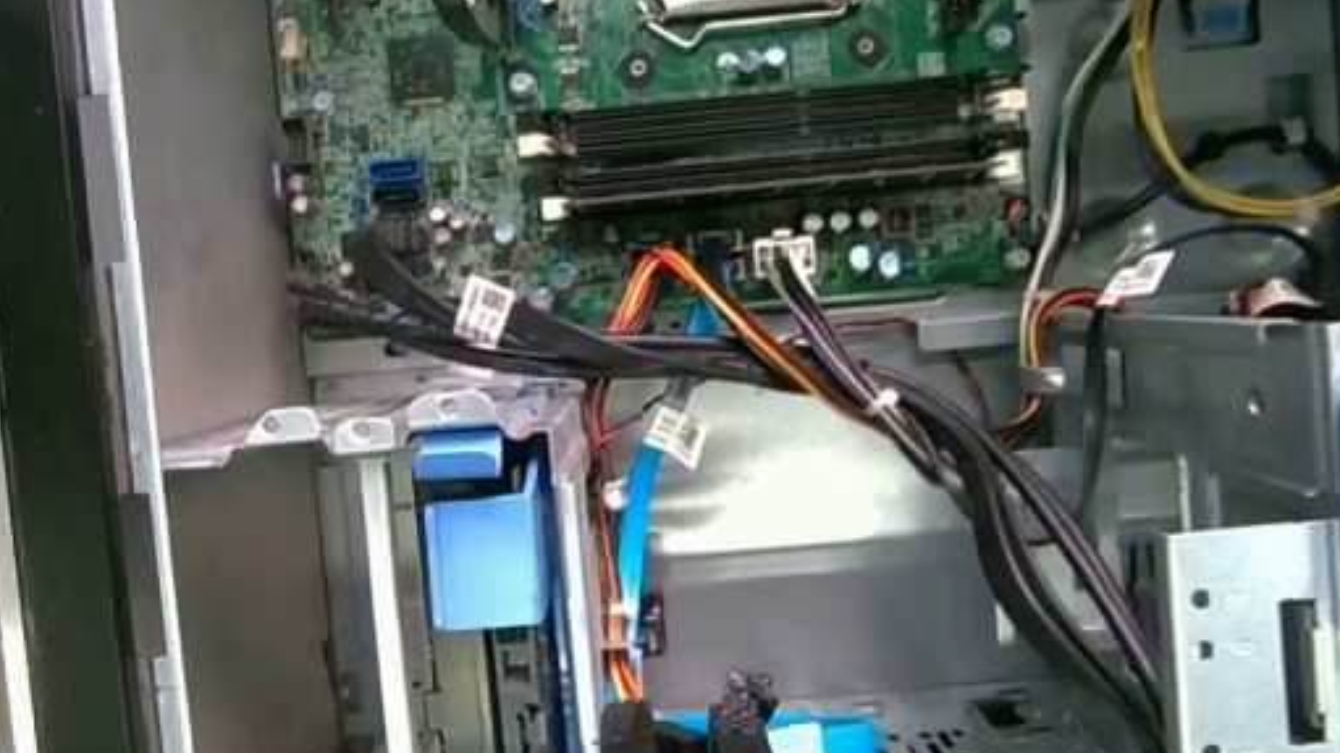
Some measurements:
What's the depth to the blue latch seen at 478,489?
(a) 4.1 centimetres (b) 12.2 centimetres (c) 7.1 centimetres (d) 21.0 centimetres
(d) 21.0 centimetres
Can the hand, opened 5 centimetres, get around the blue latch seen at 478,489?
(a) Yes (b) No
(a) Yes
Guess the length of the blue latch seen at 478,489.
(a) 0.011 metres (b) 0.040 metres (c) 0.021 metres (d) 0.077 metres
(b) 0.040 metres
